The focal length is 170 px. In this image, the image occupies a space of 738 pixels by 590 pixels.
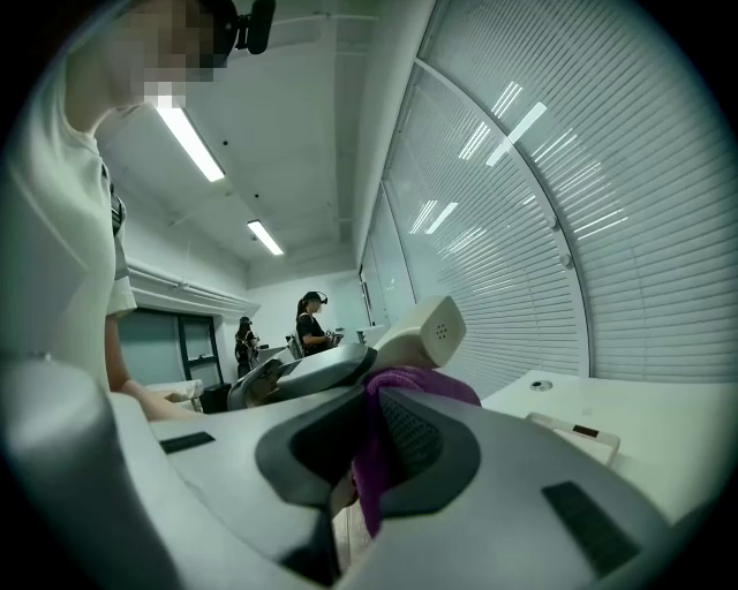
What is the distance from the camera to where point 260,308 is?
4321mm

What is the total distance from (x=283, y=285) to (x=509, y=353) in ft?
16.25

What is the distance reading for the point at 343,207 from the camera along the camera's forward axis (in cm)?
354.4

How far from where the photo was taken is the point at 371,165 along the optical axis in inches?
66.15

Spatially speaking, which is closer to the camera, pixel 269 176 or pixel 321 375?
pixel 321 375

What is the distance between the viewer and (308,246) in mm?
4728

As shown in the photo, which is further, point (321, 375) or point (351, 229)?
point (351, 229)

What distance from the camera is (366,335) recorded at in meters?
1.96

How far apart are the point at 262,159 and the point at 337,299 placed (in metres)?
3.46

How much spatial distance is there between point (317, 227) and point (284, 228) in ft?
2.65

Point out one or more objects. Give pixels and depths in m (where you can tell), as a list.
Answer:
- cloth [377, 461]
- handset [422, 333]: 0.112 m

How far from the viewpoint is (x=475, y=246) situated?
67.7 cm

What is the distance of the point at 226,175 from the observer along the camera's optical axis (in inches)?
66.12

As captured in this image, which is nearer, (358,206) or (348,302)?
(358,206)

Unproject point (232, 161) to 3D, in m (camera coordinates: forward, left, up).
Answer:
(1.656, 1.924, 1.919)

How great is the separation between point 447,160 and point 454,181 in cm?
12.2

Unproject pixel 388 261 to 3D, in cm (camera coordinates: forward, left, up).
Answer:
(195.0, -20.0, 43.8)

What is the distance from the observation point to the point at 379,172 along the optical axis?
1.51 metres
